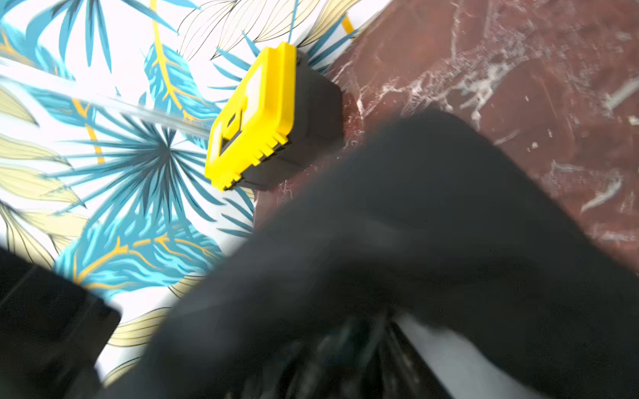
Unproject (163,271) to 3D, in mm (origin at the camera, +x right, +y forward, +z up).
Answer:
(-410, 671, -175)

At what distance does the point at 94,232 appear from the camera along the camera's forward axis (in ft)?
1.972

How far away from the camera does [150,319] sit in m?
0.627

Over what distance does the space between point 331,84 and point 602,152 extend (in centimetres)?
41.0

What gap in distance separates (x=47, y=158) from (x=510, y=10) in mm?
920

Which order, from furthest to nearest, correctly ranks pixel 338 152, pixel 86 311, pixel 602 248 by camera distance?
1. pixel 338 152
2. pixel 602 248
3. pixel 86 311

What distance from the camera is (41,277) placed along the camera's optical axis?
0.115m

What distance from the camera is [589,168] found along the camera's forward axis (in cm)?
23.9

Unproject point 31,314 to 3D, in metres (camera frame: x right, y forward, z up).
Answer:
(-0.126, 0.111, -0.047)

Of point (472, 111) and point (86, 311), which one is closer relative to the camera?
point (86, 311)

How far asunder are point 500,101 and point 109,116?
0.887m

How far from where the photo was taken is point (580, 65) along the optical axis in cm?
25.4

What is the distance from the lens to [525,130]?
282 mm

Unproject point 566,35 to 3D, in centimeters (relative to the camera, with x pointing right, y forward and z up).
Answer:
(25.2, 26.6, 15.7)

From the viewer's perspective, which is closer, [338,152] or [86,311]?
[86,311]

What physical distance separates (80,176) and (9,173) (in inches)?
4.54

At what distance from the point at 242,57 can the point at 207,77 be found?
11.9 centimetres

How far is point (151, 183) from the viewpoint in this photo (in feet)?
2.325

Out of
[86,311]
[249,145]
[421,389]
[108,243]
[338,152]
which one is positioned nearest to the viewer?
[421,389]

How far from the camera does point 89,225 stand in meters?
0.598

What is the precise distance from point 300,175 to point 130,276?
0.477 metres

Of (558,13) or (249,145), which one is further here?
(249,145)

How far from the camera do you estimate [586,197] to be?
0.782 ft
